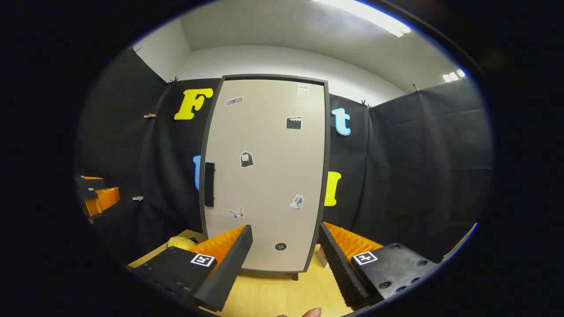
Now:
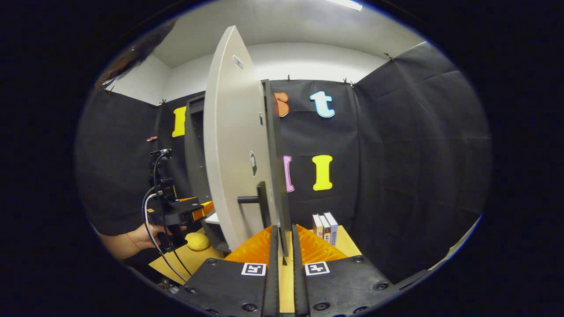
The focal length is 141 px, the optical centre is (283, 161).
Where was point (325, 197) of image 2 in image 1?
[328, 214]
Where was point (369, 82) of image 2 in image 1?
[388, 108]
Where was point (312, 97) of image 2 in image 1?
[333, 112]
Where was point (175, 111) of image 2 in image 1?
[185, 92]
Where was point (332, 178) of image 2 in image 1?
[337, 195]
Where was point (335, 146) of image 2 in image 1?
[345, 165]
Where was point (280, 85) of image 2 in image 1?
hidden
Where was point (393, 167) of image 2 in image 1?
[396, 189]
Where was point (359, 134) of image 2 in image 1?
[367, 156]
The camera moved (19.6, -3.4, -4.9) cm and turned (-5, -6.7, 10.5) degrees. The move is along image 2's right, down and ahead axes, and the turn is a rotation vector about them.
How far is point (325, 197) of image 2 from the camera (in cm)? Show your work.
Match in image 1: (328, 214)
Lens distortion: too large to triangulate
Depth by eye ≈ 106.8 cm
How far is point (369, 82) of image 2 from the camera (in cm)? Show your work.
Match in image 1: (388, 108)
Lens distortion: too large to triangulate
Depth by eye ≈ 76.2 cm
